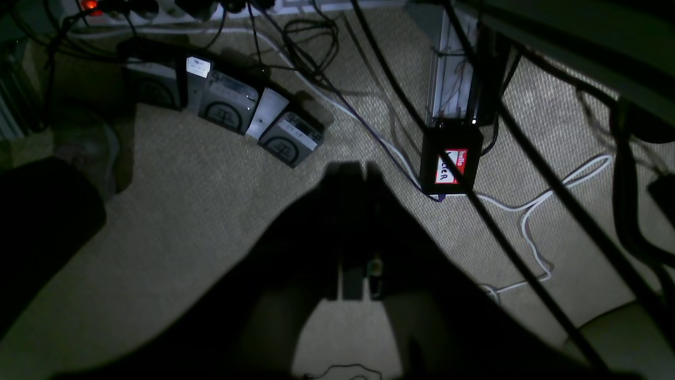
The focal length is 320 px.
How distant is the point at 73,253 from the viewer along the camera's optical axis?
0.62 m

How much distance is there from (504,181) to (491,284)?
1.172ft

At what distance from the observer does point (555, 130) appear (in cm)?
67.1

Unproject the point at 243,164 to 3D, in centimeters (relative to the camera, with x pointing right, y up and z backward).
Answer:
(-20.7, 5.6, -72.2)

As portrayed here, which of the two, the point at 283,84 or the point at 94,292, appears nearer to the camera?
the point at 283,84

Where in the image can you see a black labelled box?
(452, 165)

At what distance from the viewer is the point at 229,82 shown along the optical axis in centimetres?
58.9

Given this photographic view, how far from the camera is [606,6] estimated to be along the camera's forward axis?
182 mm

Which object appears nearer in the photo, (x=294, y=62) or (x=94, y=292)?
(x=294, y=62)

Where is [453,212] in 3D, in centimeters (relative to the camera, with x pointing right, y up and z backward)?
(29.1, -5.7, -80.0)

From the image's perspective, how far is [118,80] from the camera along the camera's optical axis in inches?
24.75

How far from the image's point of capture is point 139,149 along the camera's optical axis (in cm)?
71.6

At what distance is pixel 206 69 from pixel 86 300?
91.2cm

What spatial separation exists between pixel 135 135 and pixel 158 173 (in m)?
0.10

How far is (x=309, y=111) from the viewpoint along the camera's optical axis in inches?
25.64

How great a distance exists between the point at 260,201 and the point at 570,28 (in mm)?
675

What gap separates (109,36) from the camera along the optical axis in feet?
1.82
